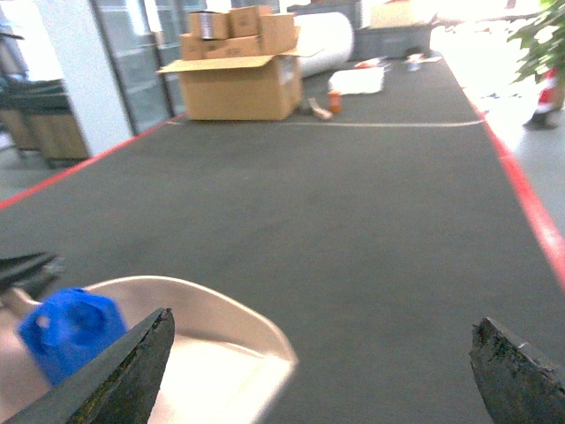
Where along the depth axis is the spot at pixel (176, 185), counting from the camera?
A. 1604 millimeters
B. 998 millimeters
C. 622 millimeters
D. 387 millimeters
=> B. 998 millimeters
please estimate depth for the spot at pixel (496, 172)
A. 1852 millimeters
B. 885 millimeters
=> B. 885 millimeters
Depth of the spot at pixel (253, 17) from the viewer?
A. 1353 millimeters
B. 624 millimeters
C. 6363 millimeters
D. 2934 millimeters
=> A. 1353 millimeters
